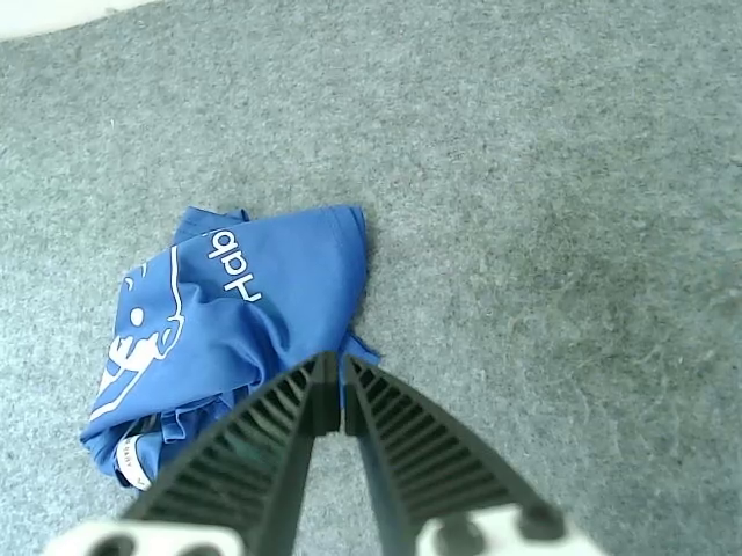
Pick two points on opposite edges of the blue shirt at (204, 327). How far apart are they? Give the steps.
Physical span ≈ 19.6 cm
Endpoints: (100, 385), (365, 240)
Span in pixels = √((365 - 100)² + (385 - 240)²) = 302 px
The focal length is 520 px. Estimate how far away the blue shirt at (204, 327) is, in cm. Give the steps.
Distance = focal length × physical span / span in pixels = 520 × 19.6 / 302 = 33.7 cm
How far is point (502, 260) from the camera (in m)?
0.327
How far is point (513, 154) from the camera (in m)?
0.344
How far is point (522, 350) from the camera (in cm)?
31.0
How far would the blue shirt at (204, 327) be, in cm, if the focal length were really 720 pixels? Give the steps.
Distance = focal length × physical span / span in pixels = 720 × 19.6 / 302 = 46.7 cm
